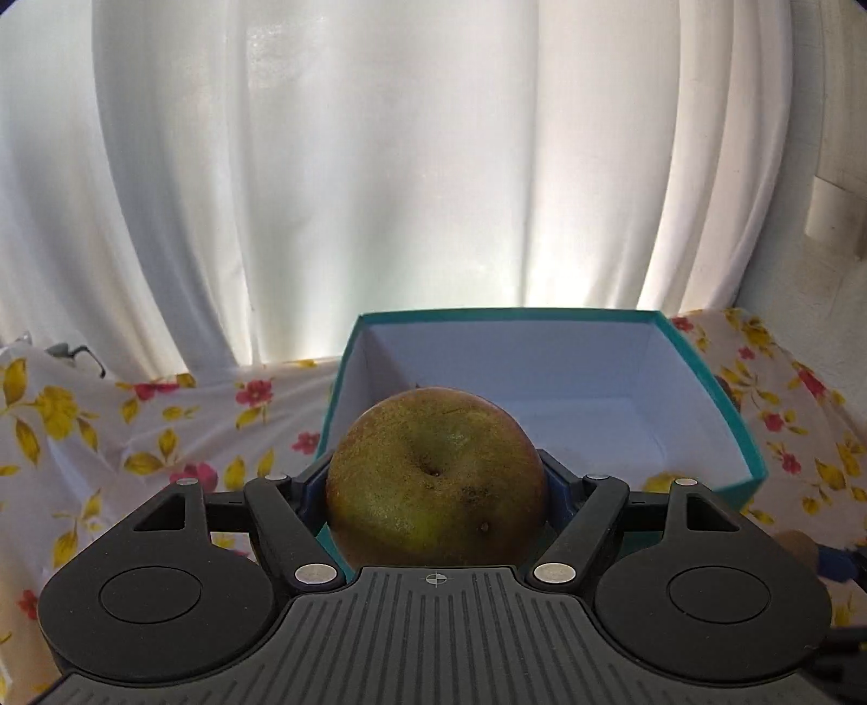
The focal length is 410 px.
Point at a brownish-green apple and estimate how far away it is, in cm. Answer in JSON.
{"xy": [434, 478], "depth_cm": 10.1}
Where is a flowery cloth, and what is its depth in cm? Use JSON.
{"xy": [269, 420], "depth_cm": 39.5}
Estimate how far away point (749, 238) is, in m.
0.45
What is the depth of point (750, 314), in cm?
51.9
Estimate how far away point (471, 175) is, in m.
0.37
